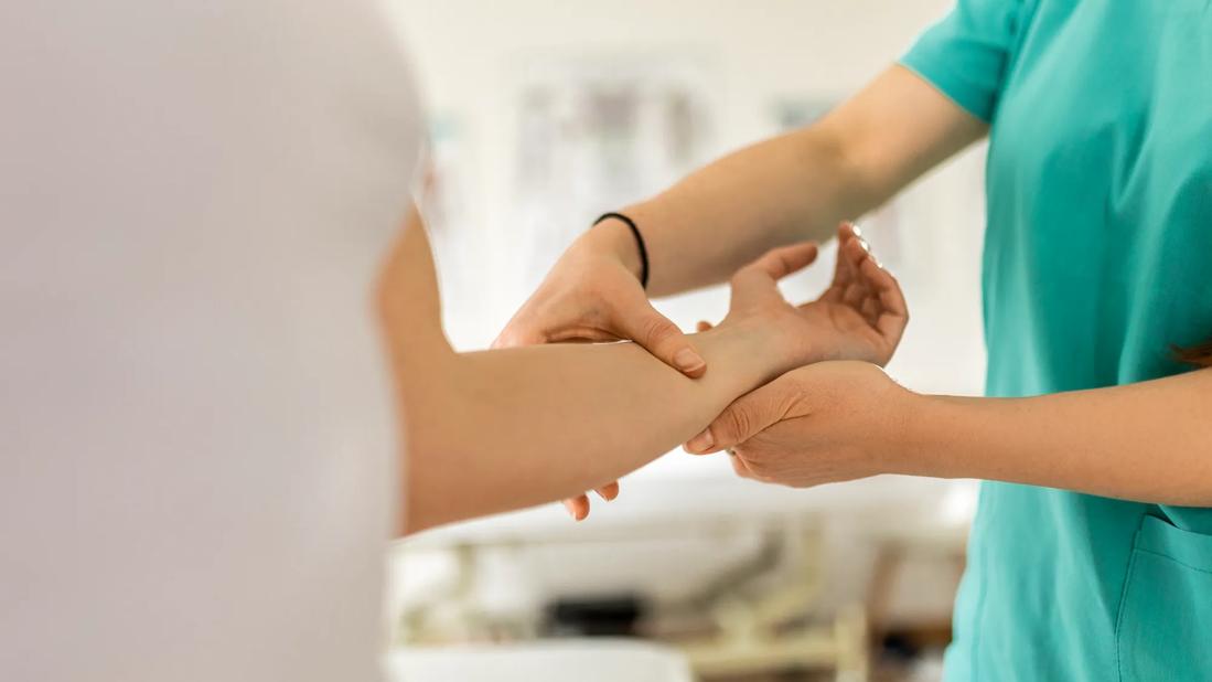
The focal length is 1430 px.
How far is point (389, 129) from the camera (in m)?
0.651
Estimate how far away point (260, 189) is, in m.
0.624
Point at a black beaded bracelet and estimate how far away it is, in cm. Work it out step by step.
Position in the image: (636, 243)
Endpoints: (614, 214), (647, 287)
Size in the image = √((647 - 614)² + (287 - 214)²) = 80 px
Real size ≈ 5.8 cm
Distance from the camera = focal length × real size / size in the image = 1430 × 5.8 / 80 = 103.7 cm
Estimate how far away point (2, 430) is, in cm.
60.0
